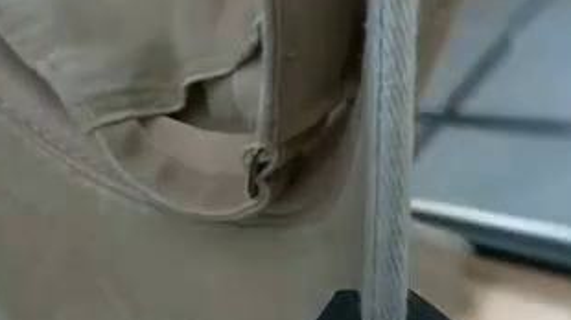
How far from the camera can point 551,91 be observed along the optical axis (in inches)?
80.07

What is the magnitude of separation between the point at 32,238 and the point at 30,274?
0.45 inches

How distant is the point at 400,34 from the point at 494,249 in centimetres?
37.6

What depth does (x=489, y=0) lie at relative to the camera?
2.806 meters

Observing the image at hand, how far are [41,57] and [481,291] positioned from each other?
330mm

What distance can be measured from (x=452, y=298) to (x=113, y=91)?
0.311 metres

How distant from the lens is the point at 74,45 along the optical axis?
177 mm

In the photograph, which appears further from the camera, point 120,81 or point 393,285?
point 120,81

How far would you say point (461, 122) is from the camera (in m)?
2.138

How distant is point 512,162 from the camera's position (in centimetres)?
183.2

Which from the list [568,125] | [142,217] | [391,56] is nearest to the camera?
[391,56]

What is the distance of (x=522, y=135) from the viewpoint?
1921 millimetres

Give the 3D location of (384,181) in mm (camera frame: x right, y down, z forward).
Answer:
(14, 3, 81)

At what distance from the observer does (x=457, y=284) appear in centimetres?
41.9

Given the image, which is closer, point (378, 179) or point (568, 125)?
point (378, 179)

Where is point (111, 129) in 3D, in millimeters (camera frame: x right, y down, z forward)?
(-49, -8, 175)

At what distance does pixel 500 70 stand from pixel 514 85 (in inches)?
5.80

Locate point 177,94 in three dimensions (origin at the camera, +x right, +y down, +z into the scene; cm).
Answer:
(-3.0, -1.8, 17.4)

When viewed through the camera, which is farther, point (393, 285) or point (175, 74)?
point (175, 74)

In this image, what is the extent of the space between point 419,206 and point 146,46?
1.169 ft

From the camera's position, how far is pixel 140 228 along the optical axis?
6.88 inches

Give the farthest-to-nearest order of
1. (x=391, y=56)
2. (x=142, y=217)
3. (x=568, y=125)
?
1. (x=568, y=125)
2. (x=142, y=217)
3. (x=391, y=56)

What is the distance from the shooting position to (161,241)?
0.566 ft
